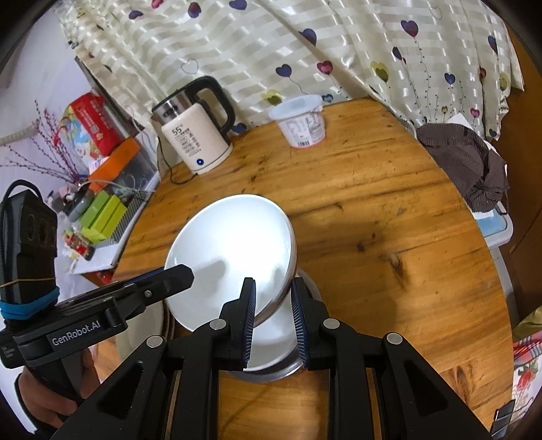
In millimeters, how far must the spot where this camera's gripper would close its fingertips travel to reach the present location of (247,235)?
63

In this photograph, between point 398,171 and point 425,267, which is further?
point 398,171

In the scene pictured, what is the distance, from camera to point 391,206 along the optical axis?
0.809ft

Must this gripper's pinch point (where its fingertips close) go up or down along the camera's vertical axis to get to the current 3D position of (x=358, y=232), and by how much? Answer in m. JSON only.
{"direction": "up", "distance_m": 0.033}

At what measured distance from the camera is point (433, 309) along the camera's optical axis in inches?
5.99

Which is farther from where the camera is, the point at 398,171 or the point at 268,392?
the point at 398,171

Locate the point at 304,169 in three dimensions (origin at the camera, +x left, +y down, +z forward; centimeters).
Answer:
(-6.3, -11.1, 37.0)

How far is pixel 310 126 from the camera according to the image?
368 millimetres

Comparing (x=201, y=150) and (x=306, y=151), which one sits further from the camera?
(x=201, y=150)

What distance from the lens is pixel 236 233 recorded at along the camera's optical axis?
0.600 ft

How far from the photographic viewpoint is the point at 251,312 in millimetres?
96

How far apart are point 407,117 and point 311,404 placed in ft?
2.523

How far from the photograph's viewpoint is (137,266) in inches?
16.52

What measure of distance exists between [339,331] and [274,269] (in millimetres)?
93

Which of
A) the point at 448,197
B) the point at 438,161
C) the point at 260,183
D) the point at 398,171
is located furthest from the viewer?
the point at 438,161

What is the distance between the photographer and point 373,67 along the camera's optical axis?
434 millimetres

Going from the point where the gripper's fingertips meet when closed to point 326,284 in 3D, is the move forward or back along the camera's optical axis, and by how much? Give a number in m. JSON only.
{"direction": "forward", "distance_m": 0.096}

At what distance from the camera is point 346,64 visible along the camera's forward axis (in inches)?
14.82

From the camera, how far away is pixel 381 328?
0.168 metres

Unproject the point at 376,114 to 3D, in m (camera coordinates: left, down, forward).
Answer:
(-0.258, -0.282, 0.404)

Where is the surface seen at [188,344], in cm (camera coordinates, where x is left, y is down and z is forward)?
(3.0, 4.2, 6.4)

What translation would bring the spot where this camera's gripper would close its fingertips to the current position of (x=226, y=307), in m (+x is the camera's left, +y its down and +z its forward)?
(0.022, 0.000, -0.038)

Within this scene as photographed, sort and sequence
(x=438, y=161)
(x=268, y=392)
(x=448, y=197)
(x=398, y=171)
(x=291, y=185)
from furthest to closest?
(x=438, y=161) > (x=291, y=185) > (x=398, y=171) > (x=448, y=197) > (x=268, y=392)

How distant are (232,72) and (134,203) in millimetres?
558

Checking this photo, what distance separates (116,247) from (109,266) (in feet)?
0.230

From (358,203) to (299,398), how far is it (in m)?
0.255

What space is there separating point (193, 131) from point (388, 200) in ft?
1.513
